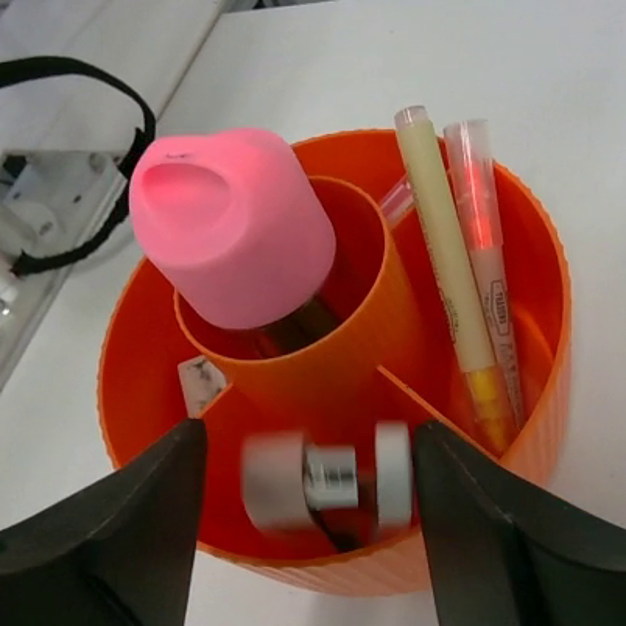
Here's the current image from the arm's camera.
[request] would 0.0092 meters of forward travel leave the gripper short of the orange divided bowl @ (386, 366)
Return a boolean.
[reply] true
